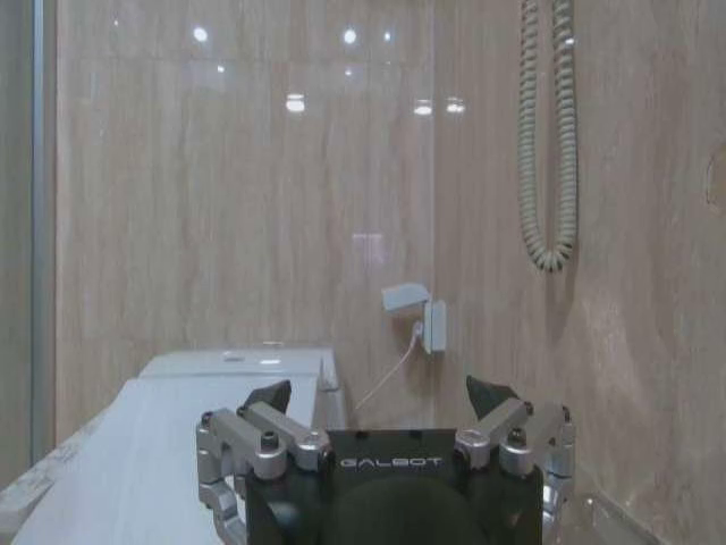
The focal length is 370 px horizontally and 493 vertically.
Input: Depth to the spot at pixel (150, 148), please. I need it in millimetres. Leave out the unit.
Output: 953
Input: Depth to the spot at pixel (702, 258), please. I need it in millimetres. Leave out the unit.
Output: 182
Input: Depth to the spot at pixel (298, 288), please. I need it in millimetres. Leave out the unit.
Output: 959
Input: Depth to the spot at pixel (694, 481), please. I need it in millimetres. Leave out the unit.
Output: 189
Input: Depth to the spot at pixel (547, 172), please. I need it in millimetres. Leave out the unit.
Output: 335
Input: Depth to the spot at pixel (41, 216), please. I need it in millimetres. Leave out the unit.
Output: 906
